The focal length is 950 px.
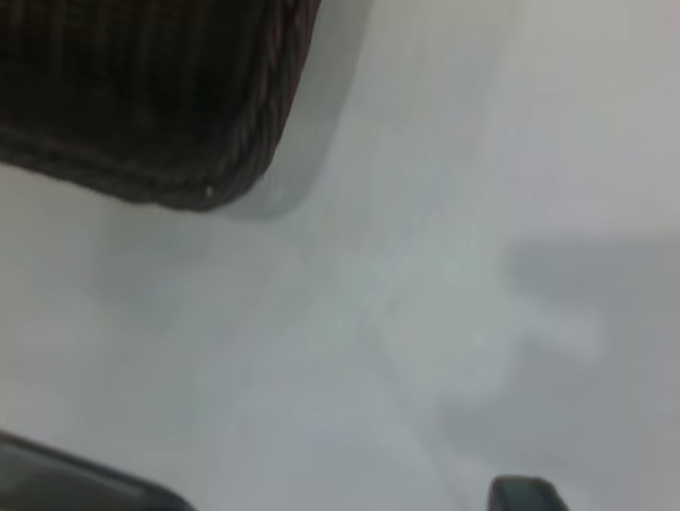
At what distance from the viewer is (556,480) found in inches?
17.10

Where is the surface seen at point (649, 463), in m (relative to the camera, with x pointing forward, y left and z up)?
(0.429, -0.137, -0.092)

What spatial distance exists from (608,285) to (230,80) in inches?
7.63

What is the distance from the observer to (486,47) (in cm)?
44.2

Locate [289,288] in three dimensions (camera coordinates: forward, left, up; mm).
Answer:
(452, 24, -16)

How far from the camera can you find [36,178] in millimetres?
470

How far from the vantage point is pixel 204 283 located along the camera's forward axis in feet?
1.501

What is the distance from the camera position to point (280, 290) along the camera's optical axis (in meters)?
0.452

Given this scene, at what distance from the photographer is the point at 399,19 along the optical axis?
17.63 inches

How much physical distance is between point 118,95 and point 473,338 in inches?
7.88

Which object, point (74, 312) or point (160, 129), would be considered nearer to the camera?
point (160, 129)

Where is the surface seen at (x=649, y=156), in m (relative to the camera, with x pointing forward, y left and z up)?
(0.432, -0.135, 0.043)

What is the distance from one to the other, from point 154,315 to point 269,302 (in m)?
0.057

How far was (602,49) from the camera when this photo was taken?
436 millimetres

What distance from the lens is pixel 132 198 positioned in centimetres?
36.7

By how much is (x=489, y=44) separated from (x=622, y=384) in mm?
164

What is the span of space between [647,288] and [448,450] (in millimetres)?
114

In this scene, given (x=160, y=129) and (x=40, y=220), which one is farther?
(x=40, y=220)

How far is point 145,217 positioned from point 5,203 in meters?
0.073

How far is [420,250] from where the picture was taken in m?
0.444
